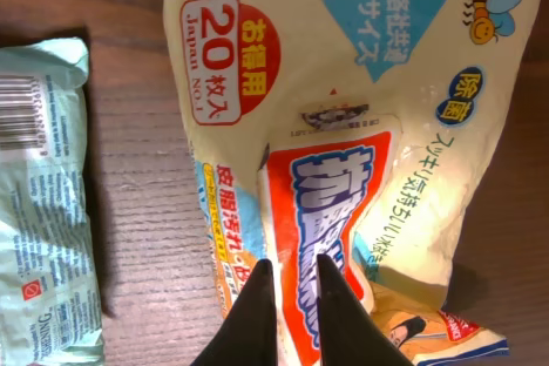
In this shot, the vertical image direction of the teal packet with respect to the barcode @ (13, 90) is down.
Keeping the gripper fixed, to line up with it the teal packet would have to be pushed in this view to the right.
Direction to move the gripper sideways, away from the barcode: right.
